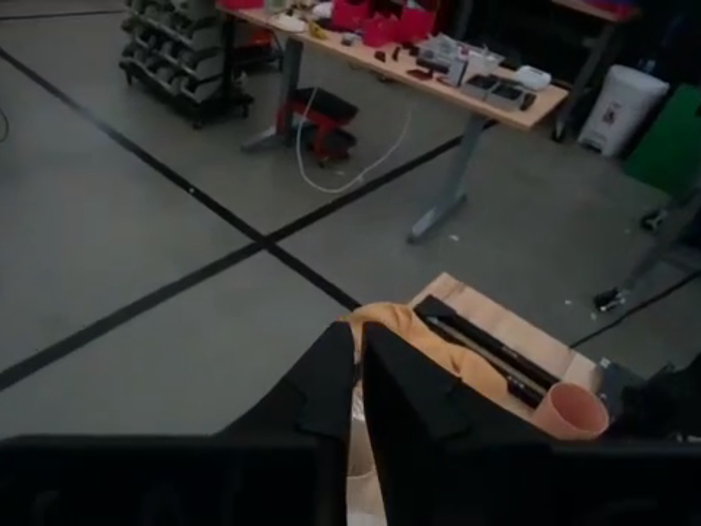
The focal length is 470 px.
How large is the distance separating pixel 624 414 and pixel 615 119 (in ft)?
13.815

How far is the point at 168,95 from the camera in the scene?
3301mm

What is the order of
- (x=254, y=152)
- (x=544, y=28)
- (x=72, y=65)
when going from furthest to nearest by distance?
(x=544, y=28) → (x=72, y=65) → (x=254, y=152)

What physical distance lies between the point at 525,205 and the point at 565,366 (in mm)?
2602

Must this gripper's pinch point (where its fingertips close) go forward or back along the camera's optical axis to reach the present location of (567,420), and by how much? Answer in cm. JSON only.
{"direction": "forward", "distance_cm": 55.0}

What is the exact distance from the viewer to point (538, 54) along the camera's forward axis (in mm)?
4484

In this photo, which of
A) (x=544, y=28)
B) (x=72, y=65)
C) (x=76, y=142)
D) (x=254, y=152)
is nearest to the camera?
(x=76, y=142)

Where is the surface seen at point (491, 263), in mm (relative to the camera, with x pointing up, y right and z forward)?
(-5, 774, 2665)

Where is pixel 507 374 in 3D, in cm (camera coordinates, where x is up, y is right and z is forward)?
(-18.8, 26.2, 80.8)

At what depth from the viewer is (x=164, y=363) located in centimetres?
169.2

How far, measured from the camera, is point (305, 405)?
6.6 cm

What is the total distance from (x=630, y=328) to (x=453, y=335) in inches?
79.13

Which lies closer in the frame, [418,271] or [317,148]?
[418,271]

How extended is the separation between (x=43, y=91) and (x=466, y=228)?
294.0 cm

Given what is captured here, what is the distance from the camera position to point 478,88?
7.280ft

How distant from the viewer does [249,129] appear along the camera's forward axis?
10.902ft

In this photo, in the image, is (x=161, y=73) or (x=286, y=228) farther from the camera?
(x=161, y=73)

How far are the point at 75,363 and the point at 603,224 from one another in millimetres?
3230

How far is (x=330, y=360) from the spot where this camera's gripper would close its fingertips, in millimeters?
27

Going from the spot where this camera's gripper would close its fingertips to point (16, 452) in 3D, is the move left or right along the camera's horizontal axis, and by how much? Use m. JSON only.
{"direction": "left", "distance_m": 0.028}

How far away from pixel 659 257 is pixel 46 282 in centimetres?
279.6

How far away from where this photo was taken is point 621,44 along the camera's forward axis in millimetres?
4154

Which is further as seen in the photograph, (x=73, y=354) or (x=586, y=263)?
(x=586, y=263)

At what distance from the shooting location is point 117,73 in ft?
11.585

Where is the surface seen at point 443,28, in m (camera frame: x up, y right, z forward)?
(2.228, 0.876, 4.557)

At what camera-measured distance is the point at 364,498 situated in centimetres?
60.4

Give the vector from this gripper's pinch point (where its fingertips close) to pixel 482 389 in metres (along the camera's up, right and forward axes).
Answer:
(-0.168, 0.192, 0.604)
